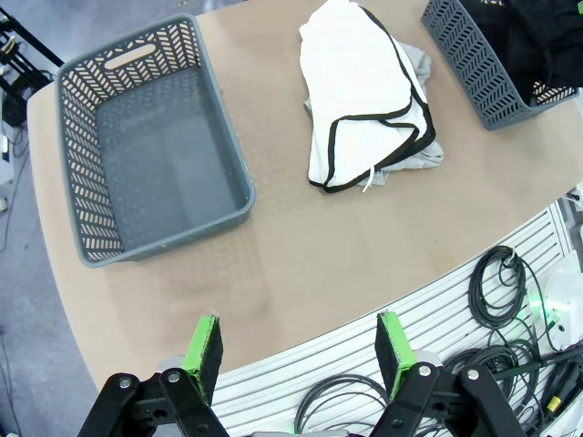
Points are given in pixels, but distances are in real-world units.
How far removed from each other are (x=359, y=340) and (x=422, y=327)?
0.450 feet

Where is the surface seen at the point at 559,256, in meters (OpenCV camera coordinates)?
(0.716, 0.097, 0.658)

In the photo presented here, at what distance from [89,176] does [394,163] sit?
44.7 cm

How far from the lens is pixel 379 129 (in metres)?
0.462

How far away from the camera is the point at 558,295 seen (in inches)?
23.36

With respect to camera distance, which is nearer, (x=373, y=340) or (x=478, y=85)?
(x=478, y=85)

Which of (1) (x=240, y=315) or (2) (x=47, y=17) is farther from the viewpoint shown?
(2) (x=47, y=17)

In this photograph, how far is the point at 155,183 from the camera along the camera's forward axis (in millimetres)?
467

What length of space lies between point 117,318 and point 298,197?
33.5cm

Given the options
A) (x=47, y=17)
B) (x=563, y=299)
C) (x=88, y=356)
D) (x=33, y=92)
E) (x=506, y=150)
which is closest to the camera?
(x=88, y=356)

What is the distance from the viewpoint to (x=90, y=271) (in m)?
0.446

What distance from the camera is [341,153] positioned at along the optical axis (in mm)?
460

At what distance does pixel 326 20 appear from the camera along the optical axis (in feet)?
1.553

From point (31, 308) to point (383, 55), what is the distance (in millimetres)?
1737

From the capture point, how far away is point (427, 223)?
493mm

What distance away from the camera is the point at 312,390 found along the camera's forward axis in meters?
0.574

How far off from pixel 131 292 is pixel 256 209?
0.749ft

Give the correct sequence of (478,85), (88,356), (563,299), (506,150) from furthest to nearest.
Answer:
(563,299) > (506,150) > (478,85) > (88,356)

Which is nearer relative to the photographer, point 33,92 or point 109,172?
point 109,172

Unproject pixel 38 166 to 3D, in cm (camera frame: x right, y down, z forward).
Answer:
(-44.9, -9.6, 46.0)

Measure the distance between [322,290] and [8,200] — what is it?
1741 mm

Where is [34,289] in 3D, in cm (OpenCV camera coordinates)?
(-123.9, 34.1, 122.1)

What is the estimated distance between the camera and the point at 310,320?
46.0 centimetres
